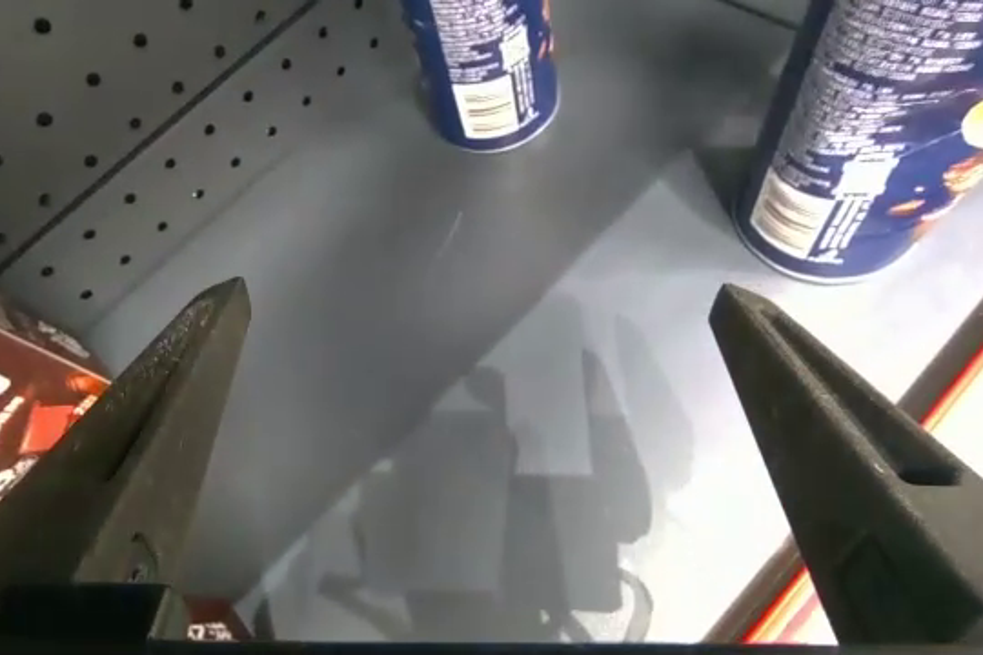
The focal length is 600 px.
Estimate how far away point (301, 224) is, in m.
0.29
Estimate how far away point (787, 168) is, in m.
0.20
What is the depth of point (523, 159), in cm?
28.4
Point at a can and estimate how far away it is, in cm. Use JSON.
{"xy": [483, 42], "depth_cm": 23.2}
